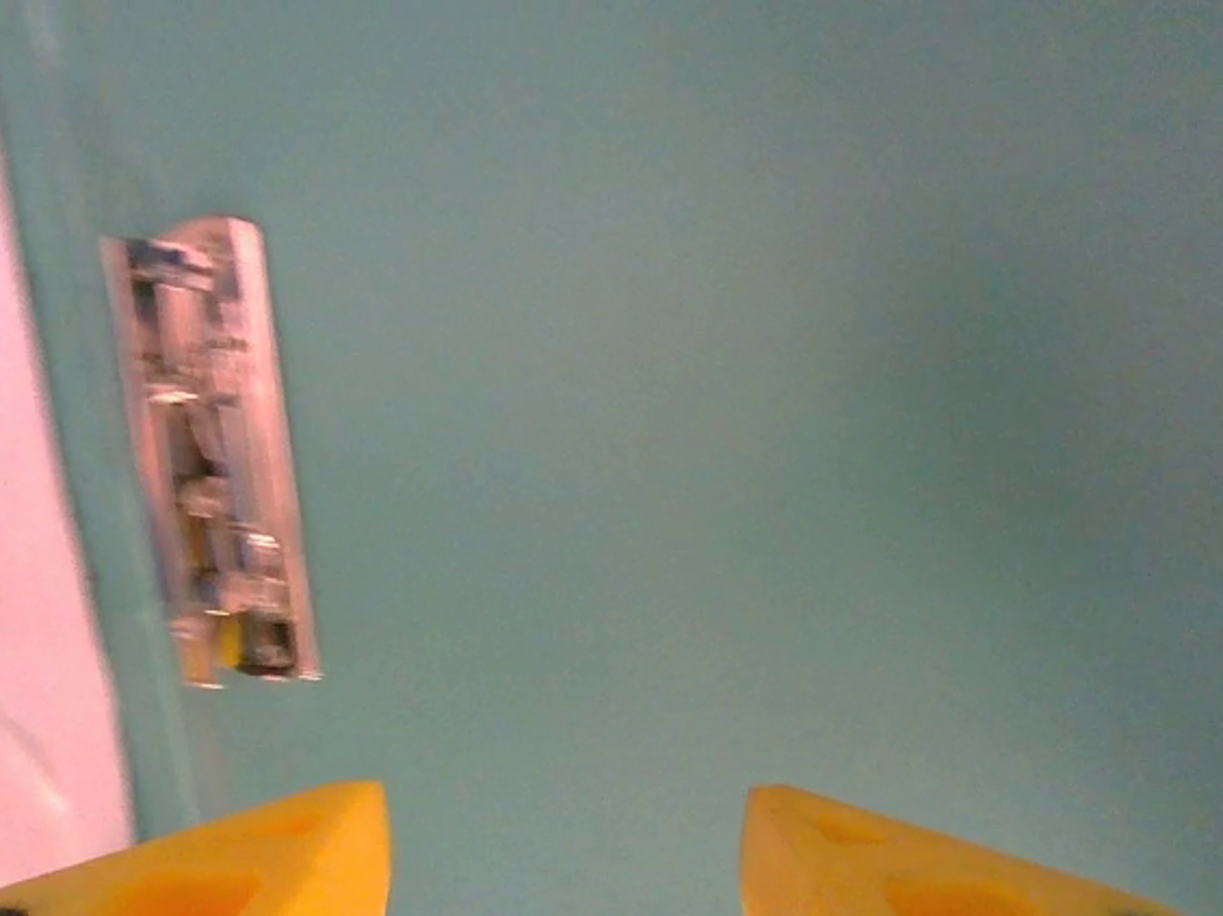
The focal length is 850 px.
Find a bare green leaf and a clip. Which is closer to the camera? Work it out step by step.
Bare green leaf: pixel (732, 325), depth ≈ 13.4 cm
Clip: pixel (215, 455), depth ≈ 18.6 cm
Depths: 13.4 < 18.6
Closer: bare green leaf
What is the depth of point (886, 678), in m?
0.135
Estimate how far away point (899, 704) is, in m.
0.135
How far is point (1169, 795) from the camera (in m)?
0.121
